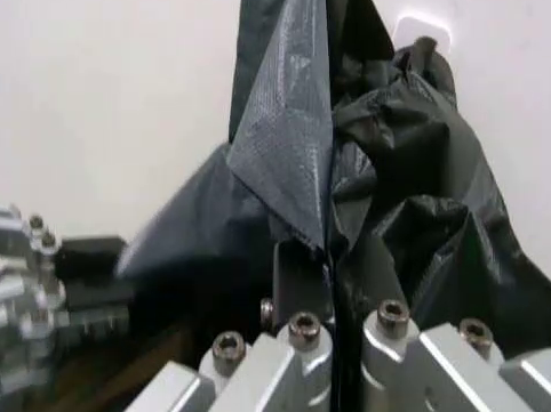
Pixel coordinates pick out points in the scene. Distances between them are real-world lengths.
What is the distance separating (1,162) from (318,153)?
42.6 centimetres

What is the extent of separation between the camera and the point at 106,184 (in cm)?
38.2

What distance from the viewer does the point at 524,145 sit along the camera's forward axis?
31.3 cm

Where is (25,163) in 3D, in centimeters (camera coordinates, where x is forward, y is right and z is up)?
(39.7, -26.5, 3.3)

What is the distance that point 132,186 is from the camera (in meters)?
0.377

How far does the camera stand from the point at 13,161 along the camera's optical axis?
400 millimetres

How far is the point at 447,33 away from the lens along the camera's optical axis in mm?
319

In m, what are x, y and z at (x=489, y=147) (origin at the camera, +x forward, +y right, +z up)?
(0.318, 0.185, 0.038)

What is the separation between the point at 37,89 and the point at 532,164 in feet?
1.567

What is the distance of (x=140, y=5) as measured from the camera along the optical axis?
36.8 cm

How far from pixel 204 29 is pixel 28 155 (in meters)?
0.215

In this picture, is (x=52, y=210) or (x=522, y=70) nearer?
(x=522, y=70)

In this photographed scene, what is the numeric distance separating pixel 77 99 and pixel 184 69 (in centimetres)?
11.8

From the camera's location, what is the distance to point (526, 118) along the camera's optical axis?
312 millimetres

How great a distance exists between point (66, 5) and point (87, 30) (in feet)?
0.097

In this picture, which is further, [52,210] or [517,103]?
[52,210]

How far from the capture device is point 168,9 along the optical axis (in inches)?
14.33

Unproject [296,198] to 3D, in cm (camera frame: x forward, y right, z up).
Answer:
(10.7, 0.6, 0.2)

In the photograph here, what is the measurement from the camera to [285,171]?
10.8cm

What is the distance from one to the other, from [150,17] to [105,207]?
14.9cm
